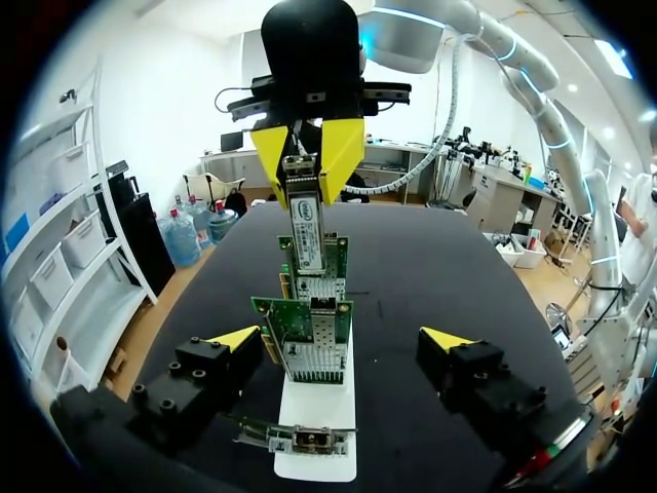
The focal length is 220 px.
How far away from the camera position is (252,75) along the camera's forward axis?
6.752ft

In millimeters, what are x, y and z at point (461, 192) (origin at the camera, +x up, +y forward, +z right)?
(627, 1990, 1313)

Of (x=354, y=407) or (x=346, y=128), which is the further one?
(x=354, y=407)

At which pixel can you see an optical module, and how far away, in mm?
(306, 212), 113 mm

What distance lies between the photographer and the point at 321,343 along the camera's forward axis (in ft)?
0.50

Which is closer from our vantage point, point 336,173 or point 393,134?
point 336,173

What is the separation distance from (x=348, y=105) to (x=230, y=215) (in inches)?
61.66

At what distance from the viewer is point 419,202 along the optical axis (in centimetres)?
274.4

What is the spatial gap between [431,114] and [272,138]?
305.1 cm

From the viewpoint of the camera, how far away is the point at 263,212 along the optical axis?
58.7 cm

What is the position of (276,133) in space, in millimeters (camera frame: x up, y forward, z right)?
(83, 132, -44)

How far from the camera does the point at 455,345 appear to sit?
2.88 inches

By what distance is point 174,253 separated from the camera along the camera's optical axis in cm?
142.9

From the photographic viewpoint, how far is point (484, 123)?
2.12 m

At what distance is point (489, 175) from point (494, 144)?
4.829 ft

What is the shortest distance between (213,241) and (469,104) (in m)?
3.46

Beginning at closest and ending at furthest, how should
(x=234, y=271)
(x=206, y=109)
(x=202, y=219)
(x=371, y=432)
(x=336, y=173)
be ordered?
(x=336, y=173) → (x=371, y=432) → (x=234, y=271) → (x=202, y=219) → (x=206, y=109)

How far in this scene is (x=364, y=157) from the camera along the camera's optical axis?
2.58 metres
